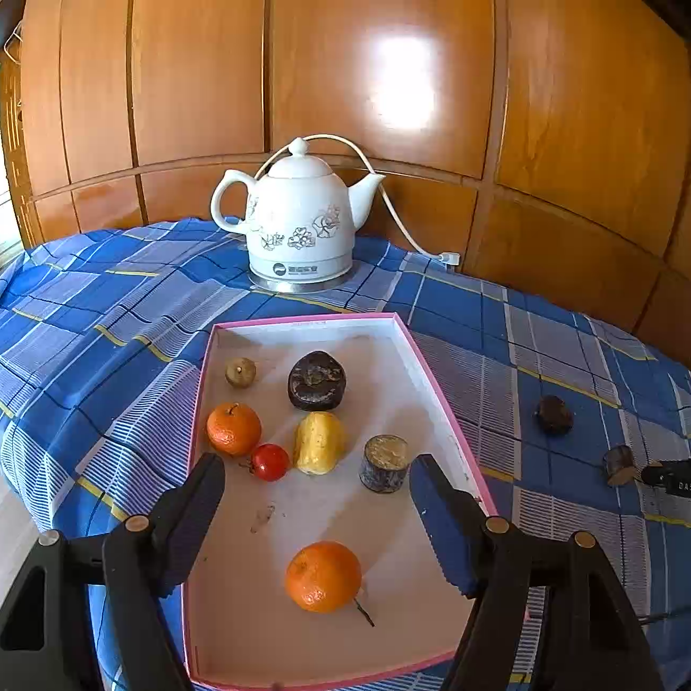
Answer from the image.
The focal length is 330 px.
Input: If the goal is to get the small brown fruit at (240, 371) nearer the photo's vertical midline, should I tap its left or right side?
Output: left
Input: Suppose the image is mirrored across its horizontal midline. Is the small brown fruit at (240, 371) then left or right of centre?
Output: left
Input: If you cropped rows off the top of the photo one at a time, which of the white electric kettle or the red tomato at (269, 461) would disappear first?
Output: the white electric kettle
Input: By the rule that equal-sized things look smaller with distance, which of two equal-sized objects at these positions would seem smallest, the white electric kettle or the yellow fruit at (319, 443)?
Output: the white electric kettle
